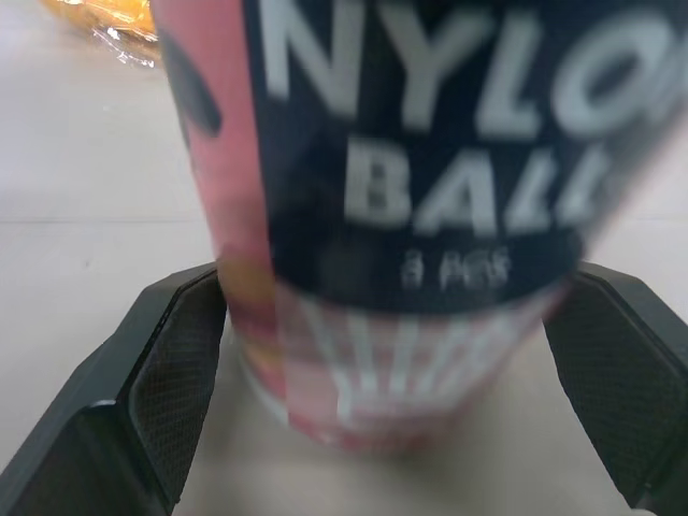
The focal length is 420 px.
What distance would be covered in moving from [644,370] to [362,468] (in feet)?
0.17

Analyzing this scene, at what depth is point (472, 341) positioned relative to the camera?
0.07 meters

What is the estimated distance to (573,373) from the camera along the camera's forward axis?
7.7 centimetres

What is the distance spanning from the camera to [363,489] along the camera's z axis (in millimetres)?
81

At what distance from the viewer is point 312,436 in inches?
3.40

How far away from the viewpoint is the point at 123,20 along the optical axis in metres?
0.21

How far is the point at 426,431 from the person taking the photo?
0.08 m

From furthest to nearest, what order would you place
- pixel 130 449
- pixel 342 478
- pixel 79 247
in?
pixel 79 247
pixel 342 478
pixel 130 449

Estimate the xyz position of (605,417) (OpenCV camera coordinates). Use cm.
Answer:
(4.3, 2.6, 6.9)

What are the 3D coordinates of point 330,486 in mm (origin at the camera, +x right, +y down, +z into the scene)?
(-3, 44, 81)

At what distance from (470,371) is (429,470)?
0.03 m

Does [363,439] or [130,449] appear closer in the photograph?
[130,449]

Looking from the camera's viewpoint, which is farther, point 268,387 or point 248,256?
point 268,387

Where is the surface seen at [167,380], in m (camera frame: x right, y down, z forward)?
(-0.027, 0.019, 0.064)

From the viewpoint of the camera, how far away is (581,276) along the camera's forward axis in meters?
0.08

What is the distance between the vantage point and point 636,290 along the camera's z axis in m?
0.07

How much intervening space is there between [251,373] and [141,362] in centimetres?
3.1

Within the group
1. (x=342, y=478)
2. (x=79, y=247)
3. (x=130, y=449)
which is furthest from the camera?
(x=79, y=247)

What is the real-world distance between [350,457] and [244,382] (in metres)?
0.03

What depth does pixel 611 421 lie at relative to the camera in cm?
6.8

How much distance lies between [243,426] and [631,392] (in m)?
0.07

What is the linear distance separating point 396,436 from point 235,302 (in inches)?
1.62

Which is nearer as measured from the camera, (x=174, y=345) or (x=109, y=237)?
(x=174, y=345)
